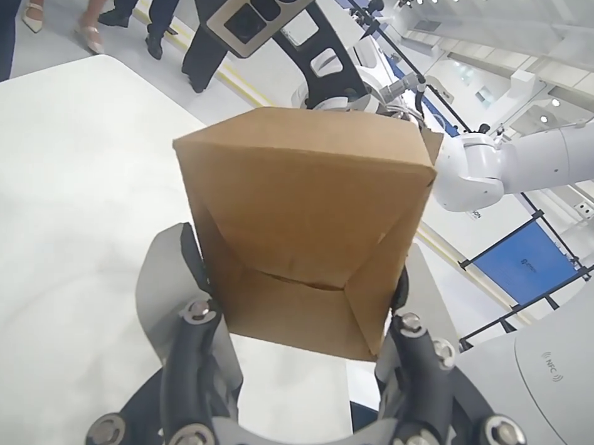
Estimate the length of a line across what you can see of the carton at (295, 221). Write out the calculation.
Physical span: about 6.8 cm
Opposite edges: (188, 199), (409, 246)
Span in pixels = sqrt((409 - 188)^2 + (246 - 199)^2) = 226 px
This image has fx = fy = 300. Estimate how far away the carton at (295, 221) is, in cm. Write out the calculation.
Distance = focal length * physical span / span in pixels = 300 * 6.8 / 226 = 9.0 cm
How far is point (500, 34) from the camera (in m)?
4.60
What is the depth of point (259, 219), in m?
0.09
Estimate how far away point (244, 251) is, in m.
0.10
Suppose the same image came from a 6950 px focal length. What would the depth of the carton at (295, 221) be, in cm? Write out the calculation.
Distance = focal length * physical span / span in pixels = 6950 * 6.8 / 226 = 209.1 cm
